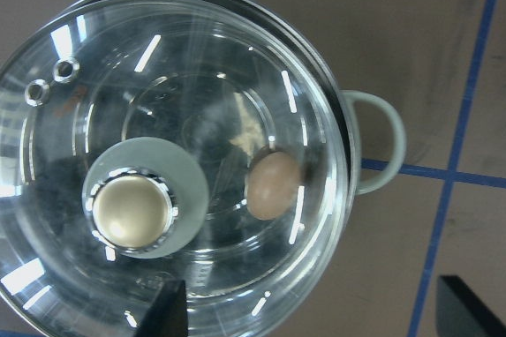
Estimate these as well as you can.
Wider than 26mm? I mean the egg at 274,179.
=> Yep.
